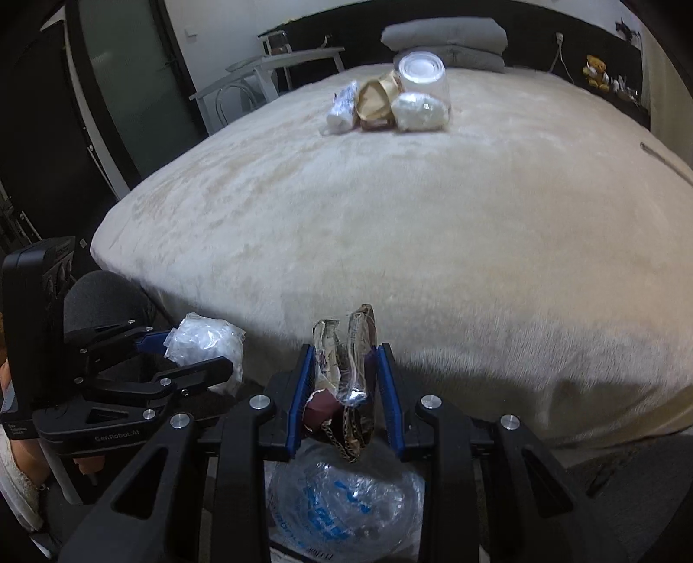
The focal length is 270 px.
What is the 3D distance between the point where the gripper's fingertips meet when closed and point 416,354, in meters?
0.04

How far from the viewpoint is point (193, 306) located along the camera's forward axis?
0.22 metres

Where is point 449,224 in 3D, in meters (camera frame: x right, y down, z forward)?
(0.068, -0.041, 0.158)

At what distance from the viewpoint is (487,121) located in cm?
24.9

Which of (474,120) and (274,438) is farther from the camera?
(474,120)

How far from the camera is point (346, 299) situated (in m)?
0.16

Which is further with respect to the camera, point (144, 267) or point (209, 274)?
point (144, 267)

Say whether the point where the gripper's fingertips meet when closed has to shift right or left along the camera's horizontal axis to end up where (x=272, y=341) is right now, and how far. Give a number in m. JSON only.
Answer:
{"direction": "left", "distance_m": 0.053}

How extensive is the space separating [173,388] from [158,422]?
28 millimetres

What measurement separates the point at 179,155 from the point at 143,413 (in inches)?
66.13

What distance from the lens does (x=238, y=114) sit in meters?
1.42

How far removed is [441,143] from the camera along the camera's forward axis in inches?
8.13

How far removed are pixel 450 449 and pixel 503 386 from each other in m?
0.10

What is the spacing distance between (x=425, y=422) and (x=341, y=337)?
5.2 cm

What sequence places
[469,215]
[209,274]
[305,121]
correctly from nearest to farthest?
1. [469,215]
2. [209,274]
3. [305,121]

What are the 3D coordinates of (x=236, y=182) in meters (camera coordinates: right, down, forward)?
(-0.123, -0.121, 0.271)

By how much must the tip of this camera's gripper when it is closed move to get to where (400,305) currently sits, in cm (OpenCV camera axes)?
(3.1, -2.7, 1.8)

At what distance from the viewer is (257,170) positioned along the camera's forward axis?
272mm

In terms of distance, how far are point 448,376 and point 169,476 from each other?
0.474 ft

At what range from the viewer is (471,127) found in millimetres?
241

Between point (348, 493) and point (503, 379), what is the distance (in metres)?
0.45

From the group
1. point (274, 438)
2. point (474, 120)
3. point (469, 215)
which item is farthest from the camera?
point (474, 120)

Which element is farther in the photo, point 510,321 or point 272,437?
point 510,321

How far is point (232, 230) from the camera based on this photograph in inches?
9.03

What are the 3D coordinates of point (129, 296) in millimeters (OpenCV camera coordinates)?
(-266, 10, 252)

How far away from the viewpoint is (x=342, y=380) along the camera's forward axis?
0.09 m

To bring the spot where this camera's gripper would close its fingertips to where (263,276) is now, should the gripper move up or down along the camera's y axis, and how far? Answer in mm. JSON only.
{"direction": "up", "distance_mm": 45}
